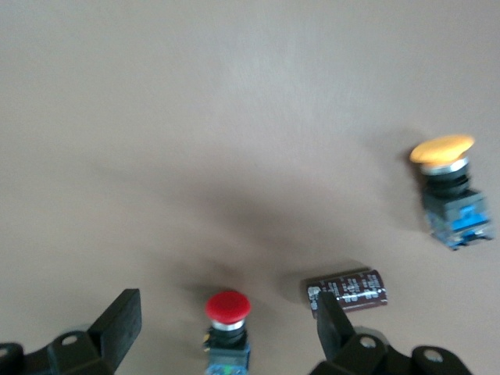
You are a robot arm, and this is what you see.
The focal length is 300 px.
Does the end effector need a leftward or rightward shift to align with the dark capacitor at (348, 289)?
=> right
For alignment with the button at (226, 311), how should the TCP move across and up or down in its own frame?
=> left 0.9 cm, then down 5.3 cm
In the approach direction, what's the distance between the fingertips and the dark capacitor at (348, 289)?
=> ~7.8 cm
Advance the TCP 10 cm along its approach direction: would it remain short of the button at (226, 311)? (Y/N)
=> N
